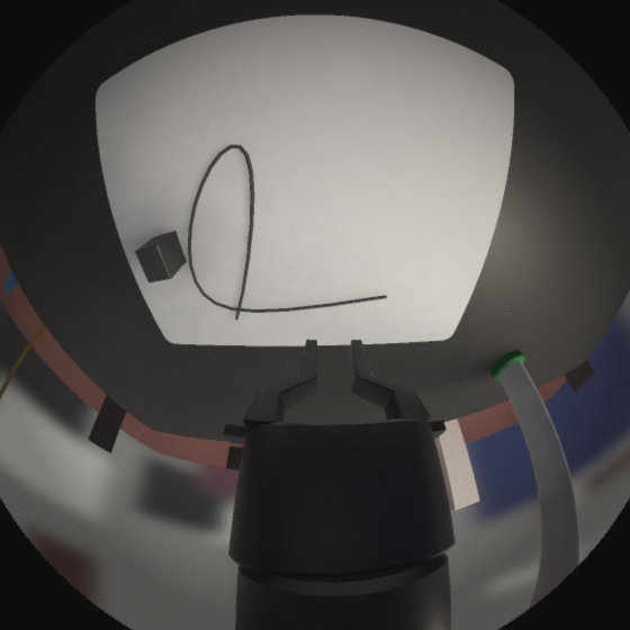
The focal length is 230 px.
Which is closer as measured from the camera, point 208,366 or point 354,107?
point 354,107

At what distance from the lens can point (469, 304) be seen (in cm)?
26.8

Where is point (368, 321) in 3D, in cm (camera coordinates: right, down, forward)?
(6.8, 0.8, 28.3)

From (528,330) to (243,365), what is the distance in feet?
1.787

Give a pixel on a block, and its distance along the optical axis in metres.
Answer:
(161,257), 0.176 metres

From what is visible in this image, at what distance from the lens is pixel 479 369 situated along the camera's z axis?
1.250ft

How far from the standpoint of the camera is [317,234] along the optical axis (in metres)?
0.210

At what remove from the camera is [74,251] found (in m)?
0.191

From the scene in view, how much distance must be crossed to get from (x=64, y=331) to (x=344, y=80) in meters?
0.693

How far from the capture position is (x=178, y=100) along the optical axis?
0.110m

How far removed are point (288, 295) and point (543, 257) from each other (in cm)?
38.6

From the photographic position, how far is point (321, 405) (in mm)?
432

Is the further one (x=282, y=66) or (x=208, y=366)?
(x=208, y=366)

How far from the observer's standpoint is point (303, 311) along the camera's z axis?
0.890 ft

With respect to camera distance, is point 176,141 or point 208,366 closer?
point 176,141

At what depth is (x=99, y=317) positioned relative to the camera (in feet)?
0.903

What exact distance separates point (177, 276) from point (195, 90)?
0.205m

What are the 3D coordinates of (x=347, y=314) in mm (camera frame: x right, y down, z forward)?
(39, -1, 275)
